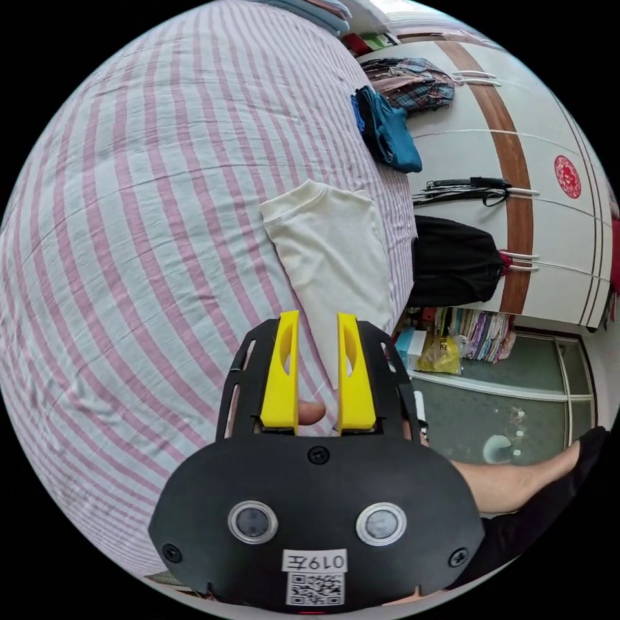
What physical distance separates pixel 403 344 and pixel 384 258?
1374 mm

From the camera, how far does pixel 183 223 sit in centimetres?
10.8

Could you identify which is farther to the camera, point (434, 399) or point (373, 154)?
point (434, 399)

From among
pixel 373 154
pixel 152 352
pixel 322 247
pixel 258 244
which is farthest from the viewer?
pixel 373 154

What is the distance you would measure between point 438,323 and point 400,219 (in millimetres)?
1316

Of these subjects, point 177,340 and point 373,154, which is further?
point 373,154

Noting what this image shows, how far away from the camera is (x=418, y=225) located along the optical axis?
88.5 centimetres

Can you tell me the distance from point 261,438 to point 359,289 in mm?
258

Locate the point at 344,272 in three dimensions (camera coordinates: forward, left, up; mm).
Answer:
(246, -42, 57)

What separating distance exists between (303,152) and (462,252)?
3.530 feet

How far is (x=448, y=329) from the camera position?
133.4 cm

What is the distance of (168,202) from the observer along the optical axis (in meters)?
0.095

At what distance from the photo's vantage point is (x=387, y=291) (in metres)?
0.346

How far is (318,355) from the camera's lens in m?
0.249

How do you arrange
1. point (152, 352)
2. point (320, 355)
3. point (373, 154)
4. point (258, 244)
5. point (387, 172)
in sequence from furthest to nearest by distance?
point (387, 172), point (373, 154), point (320, 355), point (258, 244), point (152, 352)

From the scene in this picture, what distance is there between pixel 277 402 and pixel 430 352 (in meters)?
1.556

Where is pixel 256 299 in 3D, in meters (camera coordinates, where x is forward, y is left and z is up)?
(0.169, 0.055, 0.013)

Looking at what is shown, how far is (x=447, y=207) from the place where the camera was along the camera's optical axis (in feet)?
2.644

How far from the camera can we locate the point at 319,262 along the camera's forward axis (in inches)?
8.05

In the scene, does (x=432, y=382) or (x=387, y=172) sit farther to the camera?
(x=432, y=382)

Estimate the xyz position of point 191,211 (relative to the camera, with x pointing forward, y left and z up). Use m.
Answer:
(0.111, 0.097, 0.080)

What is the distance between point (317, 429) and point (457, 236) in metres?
1.140

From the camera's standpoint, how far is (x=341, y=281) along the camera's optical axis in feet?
0.803
